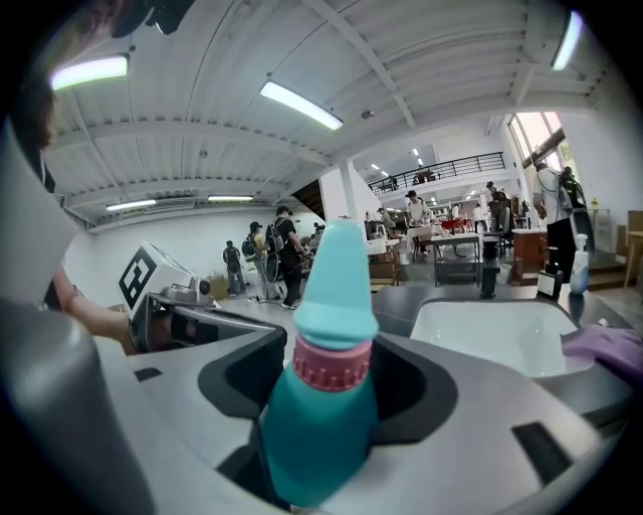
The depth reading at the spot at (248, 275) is 4.49 metres.
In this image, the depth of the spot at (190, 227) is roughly 3.61 metres.
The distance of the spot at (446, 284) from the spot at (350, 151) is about 3.05 metres.
